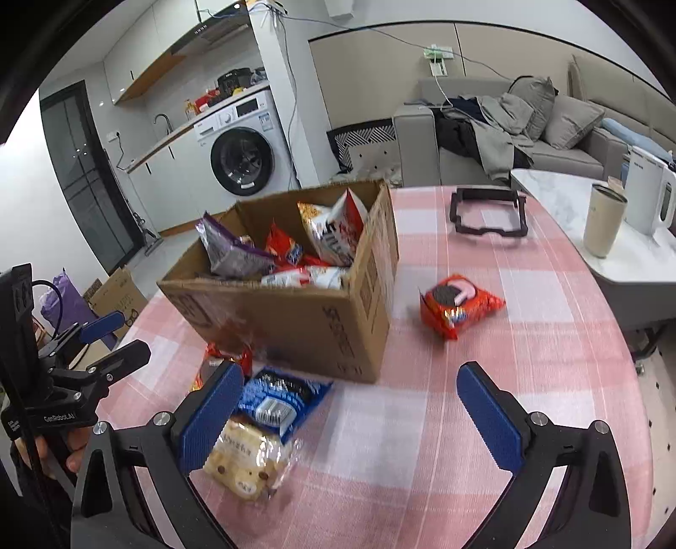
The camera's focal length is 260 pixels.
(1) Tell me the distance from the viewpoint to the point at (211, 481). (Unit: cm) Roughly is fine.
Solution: 17cm.
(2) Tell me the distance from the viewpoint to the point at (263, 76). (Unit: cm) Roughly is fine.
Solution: 137cm.
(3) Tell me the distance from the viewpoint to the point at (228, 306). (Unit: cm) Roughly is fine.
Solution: 20cm.
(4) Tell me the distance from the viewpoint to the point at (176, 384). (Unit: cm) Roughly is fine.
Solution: 28cm.
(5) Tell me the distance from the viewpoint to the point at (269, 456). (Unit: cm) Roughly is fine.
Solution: 18cm.
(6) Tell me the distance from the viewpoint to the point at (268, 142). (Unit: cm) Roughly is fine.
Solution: 167cm.
